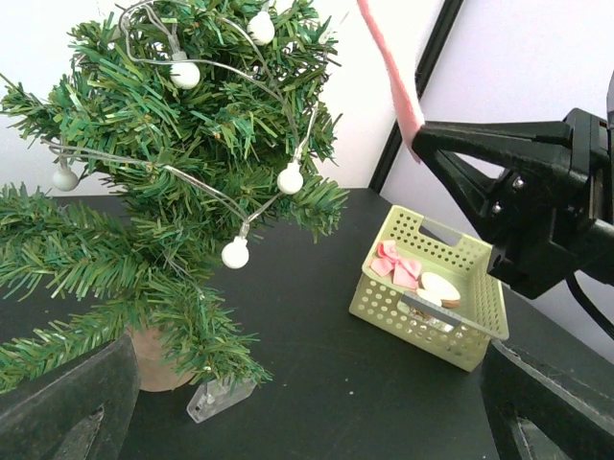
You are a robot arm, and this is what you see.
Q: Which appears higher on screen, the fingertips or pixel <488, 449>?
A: The fingertips
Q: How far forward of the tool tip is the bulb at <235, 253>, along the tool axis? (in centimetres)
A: 11.5 cm
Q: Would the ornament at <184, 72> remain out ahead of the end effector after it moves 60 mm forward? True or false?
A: True
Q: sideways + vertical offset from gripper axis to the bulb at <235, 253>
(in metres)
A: Left: 0.044 m / down: 0.031 m
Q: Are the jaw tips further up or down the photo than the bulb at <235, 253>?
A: Down
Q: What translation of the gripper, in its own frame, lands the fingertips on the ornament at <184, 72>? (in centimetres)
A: Left: 6.8 cm / up: 6.3 cm / forward: 14.0 cm
